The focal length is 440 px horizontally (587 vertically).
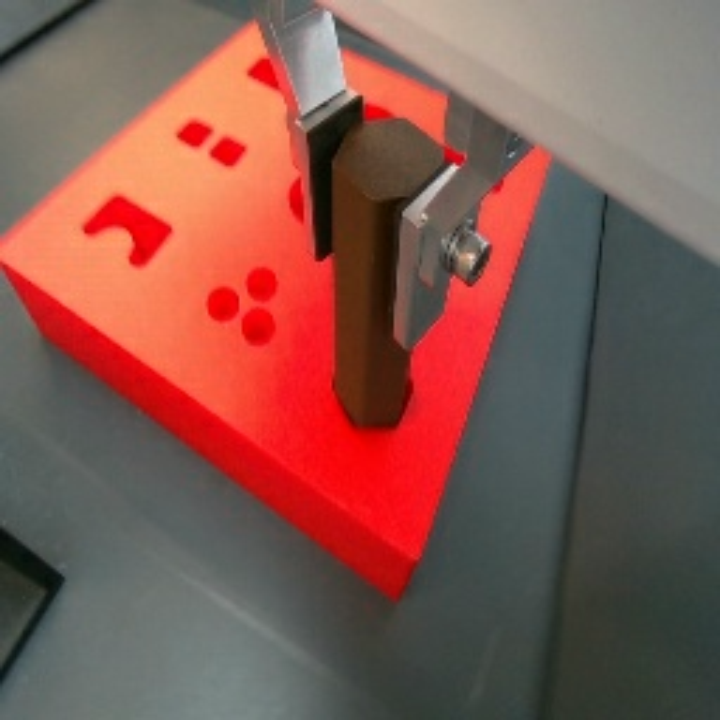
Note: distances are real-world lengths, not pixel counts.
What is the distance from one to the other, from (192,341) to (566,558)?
190 millimetres

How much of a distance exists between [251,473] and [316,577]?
47mm

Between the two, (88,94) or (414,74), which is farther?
(414,74)

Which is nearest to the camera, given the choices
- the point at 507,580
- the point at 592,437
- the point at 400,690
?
the point at 400,690

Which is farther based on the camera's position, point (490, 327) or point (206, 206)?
point (206, 206)

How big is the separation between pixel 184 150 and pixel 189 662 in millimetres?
204

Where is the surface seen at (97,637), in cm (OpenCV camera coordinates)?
(-11.0, 9.0, 18.7)

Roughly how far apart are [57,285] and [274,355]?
0.108 m

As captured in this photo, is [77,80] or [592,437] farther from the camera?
[77,80]

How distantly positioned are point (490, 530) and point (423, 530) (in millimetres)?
70

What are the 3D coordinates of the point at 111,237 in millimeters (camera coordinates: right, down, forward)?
(-123, -47, 222)

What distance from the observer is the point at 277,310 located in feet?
0.684

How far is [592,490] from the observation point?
0.216m

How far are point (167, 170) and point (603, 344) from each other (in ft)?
0.876

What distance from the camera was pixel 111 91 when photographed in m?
0.362

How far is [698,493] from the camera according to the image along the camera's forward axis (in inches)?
7.18

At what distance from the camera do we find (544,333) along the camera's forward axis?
0.918ft

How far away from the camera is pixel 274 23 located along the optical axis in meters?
0.126

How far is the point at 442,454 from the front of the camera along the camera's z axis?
182mm

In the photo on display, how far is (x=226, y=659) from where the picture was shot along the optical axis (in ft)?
0.613

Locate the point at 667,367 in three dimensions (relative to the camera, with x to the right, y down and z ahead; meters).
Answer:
(0.163, 0.003, 0.224)

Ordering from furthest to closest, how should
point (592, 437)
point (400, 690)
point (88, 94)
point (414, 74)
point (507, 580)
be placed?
point (414, 74) > point (88, 94) > point (592, 437) > point (507, 580) > point (400, 690)

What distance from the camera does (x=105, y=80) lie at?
368 millimetres
